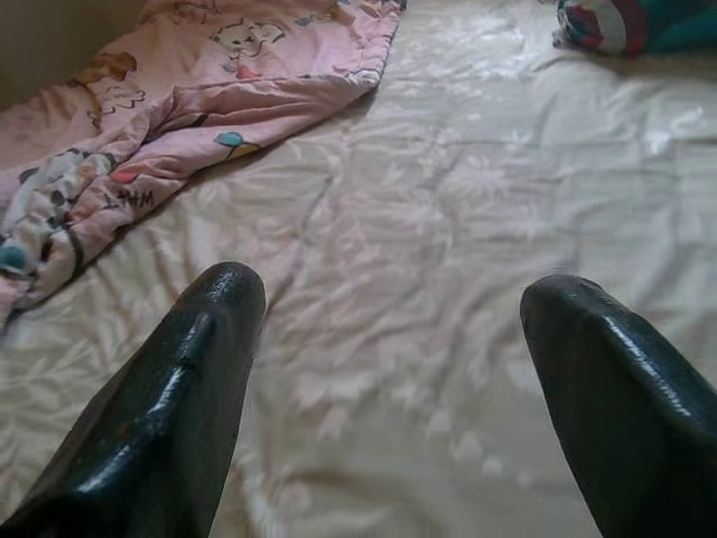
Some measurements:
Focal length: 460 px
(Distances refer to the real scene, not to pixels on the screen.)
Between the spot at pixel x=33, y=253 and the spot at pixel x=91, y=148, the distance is 18.3 centimeters.
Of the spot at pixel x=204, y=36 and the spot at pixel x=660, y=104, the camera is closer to the spot at pixel x=660, y=104.
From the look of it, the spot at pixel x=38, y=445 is 38.1 centimeters from the camera.
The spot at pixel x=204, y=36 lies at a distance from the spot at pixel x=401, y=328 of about 88.7 centimeters.
